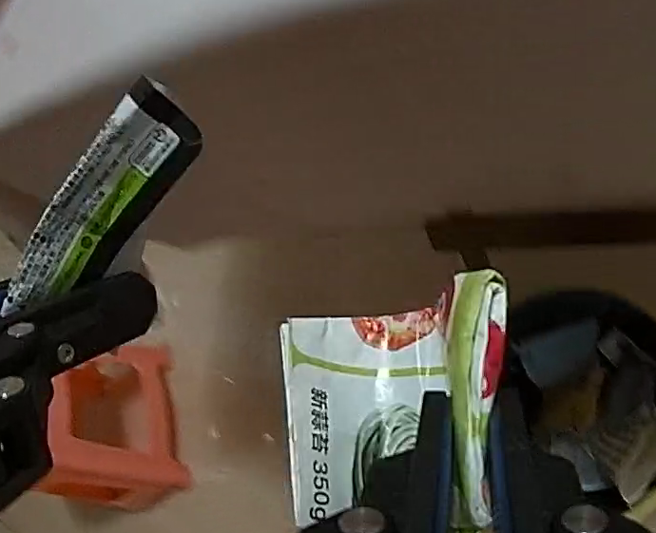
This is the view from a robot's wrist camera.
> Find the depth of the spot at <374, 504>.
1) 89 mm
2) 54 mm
1
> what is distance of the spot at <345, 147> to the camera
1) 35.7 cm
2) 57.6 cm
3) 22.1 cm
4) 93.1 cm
3
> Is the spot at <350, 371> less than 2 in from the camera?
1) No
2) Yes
1
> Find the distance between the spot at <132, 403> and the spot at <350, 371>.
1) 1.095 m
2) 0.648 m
1
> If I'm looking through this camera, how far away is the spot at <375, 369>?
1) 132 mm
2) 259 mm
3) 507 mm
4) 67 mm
1
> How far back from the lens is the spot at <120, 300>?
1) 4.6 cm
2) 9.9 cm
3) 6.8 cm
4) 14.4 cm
4
